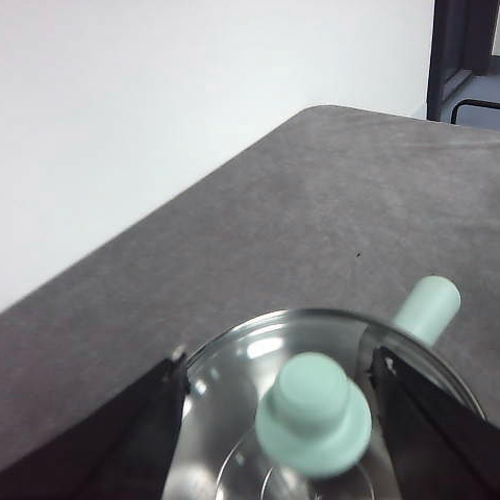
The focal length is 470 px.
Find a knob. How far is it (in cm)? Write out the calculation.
Position in the image: (314, 414)
Edges: (270, 389), (366, 450)
Apparent size = sqrt((366 - 270)^2 + (450 - 389)^2) = 114 px
Actual size: about 4.6 cm
Depth = focal length * actual size / apparent size = 470 * 4.6 / 114 = 19.0 cm
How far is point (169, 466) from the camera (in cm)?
11.0
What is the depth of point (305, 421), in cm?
18.9
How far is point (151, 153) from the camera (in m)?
0.626
